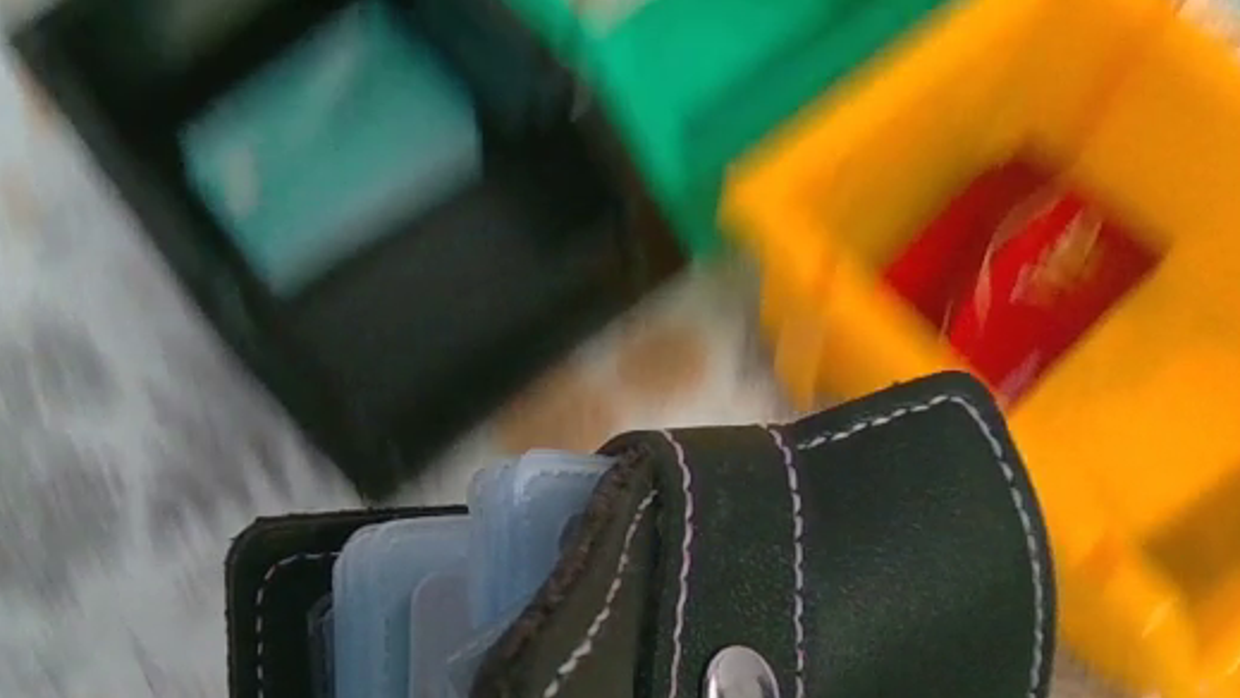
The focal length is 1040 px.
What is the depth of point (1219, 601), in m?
0.261
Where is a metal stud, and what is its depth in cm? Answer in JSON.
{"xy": [741, 692], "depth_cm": 9.6}
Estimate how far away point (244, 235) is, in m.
0.343
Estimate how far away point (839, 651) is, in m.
0.105
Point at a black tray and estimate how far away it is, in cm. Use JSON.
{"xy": [397, 350], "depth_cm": 34.1}
